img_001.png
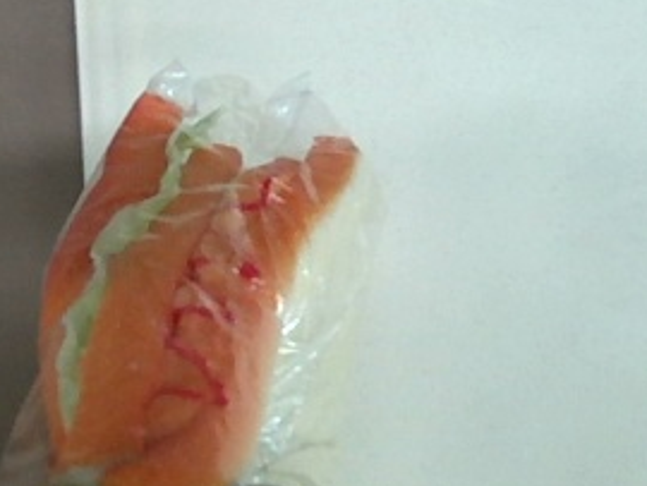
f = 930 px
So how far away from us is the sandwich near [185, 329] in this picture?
Roughly 14.3 centimetres.
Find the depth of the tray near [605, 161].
32.6 centimetres from the camera.
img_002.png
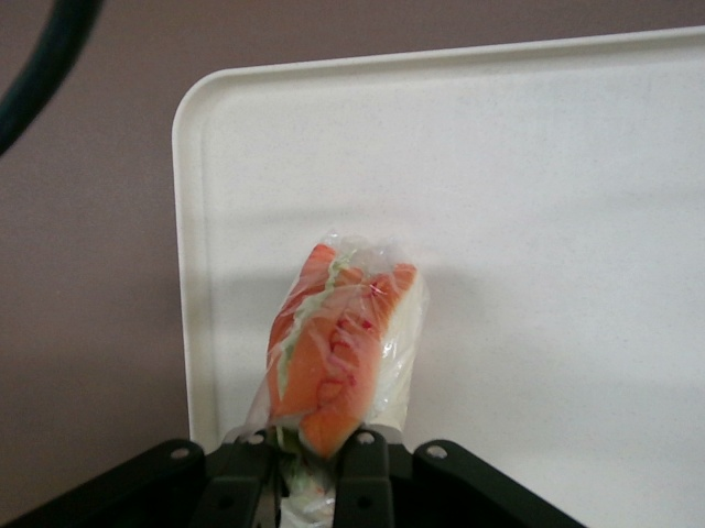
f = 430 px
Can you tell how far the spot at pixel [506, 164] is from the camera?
It's about 20.8 centimetres away.
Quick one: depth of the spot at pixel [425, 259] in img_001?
Looks like 33.3 centimetres.
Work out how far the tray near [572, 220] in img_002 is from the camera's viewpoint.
Maybe 20.5 centimetres.
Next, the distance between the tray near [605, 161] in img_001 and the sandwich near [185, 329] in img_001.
Roughly 22.1 centimetres.
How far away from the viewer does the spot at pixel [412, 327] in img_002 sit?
Depth: 17.9 centimetres.
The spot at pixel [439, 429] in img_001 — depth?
The depth is 34.7 centimetres.
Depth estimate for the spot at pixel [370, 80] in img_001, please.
Its depth is about 31.9 centimetres.
